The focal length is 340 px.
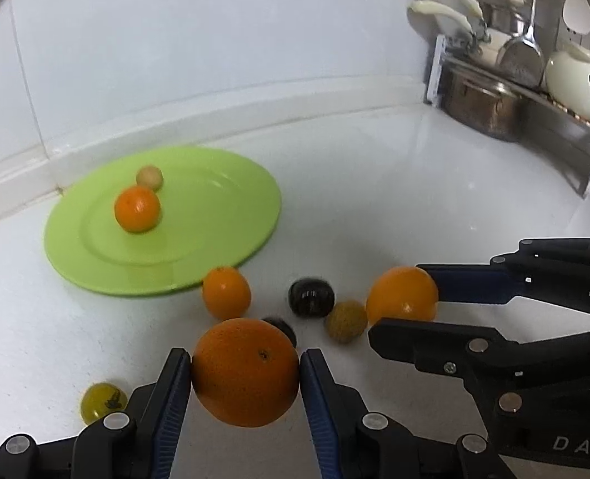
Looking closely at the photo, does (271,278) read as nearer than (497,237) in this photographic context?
Yes

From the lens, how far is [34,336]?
18.4cm

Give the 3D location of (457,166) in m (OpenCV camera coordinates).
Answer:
(0.235, -0.107, 0.443)

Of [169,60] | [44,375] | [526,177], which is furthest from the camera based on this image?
[526,177]

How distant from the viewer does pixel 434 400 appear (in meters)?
0.183

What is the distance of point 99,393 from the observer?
5.58 inches

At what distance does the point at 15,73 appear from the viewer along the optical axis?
0.758ft

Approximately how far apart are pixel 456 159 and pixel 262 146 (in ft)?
0.939

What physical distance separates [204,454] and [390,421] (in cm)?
12.1

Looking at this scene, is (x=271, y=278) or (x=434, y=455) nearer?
(x=434, y=455)

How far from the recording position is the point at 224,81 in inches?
15.89

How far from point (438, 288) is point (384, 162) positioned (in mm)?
293

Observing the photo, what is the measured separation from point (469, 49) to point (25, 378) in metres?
0.828

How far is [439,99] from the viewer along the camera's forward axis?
65.4 centimetres

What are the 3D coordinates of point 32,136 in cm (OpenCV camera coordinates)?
(-28.1, -12.3, 28.2)

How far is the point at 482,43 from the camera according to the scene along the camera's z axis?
20.22 inches

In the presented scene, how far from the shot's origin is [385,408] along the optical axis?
0.178 m

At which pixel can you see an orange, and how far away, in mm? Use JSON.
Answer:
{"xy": [245, 373], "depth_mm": 102}
